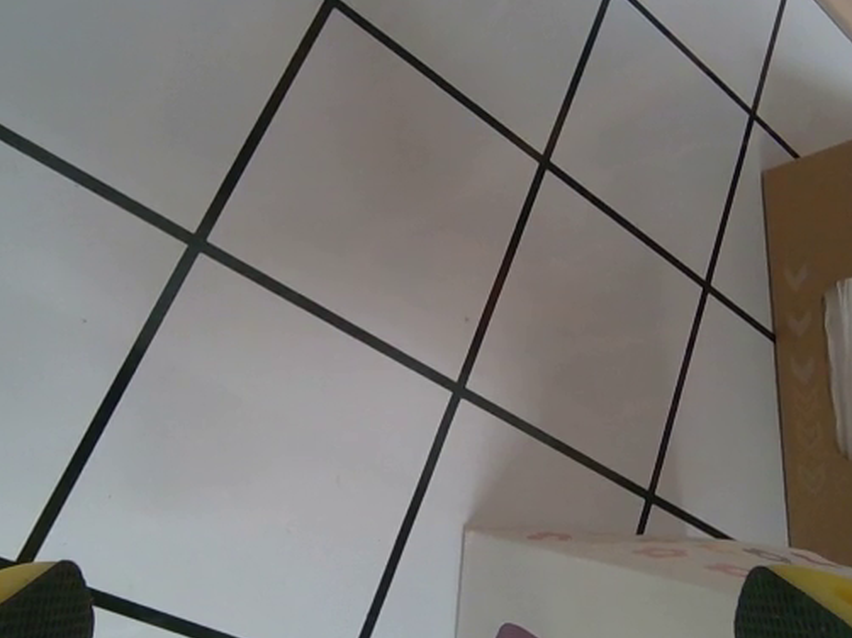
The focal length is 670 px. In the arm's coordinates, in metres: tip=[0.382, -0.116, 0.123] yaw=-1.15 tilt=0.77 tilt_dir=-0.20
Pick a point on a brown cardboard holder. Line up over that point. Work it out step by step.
Brown cardboard holder: pixel (832, 367)
Going straight down, the gripper lands at: (215, 520)
Error right in the image: about 0.257 m
Error up in the image: about 0.055 m
Image right, in the arm's axes = (cos(yaw), sin(yaw)) = (cos(-1.15), sin(-1.15)) = (0.408, -0.913)
Image up, in the arm's axes = (-sin(yaw), cos(yaw)) = (0.913, 0.408)
Move = error right * image right + error up * image up = 0.257 * (0.408, -0.913) + 0.055 * (0.913, 0.408) = (0.155, -0.212) m
New position = tip + move = (0.382, -0.116) + (0.155, -0.212) = (0.537, -0.328) m
Length of the move = sqrt(0.155^2 + (-0.212)^2) = 0.263 m
Already lined up (within 0.02 m)? 0.263 >= 0.02, so no
